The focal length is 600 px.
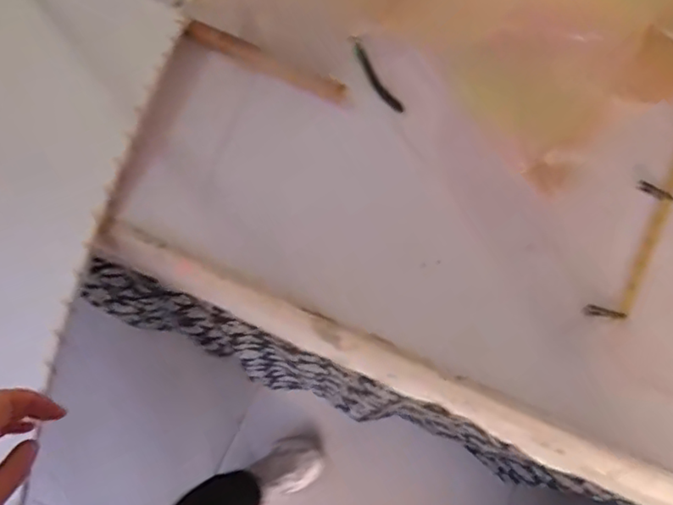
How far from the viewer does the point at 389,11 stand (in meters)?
0.656

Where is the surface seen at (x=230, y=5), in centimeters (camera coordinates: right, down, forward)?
(-12.1, -28.0, 67.8)

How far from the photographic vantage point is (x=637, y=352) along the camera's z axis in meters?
0.594

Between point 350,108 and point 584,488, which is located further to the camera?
point 584,488

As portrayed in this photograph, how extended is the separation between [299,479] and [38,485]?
1.830 feet

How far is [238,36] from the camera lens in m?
0.697

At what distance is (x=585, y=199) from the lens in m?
0.621

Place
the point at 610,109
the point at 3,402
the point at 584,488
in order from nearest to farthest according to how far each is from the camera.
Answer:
the point at 3,402 < the point at 610,109 < the point at 584,488

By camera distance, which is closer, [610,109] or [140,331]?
[610,109]

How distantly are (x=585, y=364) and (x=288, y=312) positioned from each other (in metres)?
0.303

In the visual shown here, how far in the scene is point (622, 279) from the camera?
0.604m

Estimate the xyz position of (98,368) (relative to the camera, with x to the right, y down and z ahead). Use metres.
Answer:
(-0.528, 0.257, 1.328)

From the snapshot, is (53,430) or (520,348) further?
(53,430)

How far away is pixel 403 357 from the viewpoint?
0.587 m

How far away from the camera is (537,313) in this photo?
2.003 ft

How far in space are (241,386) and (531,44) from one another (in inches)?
39.33

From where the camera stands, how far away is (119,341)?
1.331 metres

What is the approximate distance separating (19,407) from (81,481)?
0.969 metres

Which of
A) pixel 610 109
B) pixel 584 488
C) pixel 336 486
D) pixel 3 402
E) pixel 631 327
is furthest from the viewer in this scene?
pixel 336 486

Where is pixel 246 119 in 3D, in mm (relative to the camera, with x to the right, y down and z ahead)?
(-101, -148, 669)

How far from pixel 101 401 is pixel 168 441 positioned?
17.4cm

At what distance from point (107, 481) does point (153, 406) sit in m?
0.181

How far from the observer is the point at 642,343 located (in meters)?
0.594
